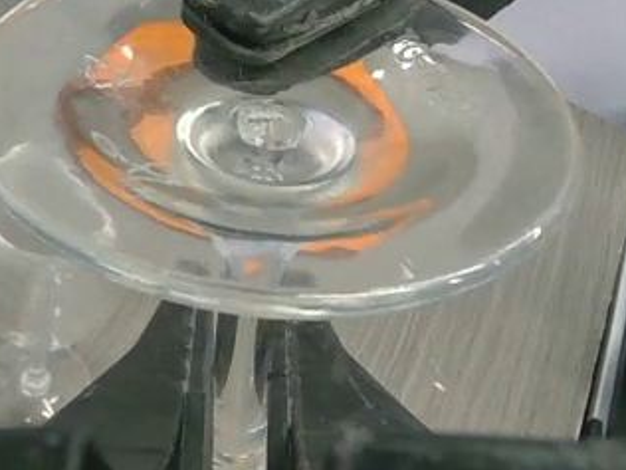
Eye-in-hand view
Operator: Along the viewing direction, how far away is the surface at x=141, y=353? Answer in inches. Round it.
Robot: 4 in
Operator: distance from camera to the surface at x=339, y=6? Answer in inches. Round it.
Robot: 4 in
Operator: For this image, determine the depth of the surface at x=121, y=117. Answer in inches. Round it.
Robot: 4 in
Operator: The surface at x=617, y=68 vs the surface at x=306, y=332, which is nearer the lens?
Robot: The surface at x=306, y=332
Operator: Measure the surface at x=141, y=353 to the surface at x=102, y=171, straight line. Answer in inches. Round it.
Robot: 1 in
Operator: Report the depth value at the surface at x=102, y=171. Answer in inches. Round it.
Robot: 4 in
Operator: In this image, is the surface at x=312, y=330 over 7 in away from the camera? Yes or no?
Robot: No
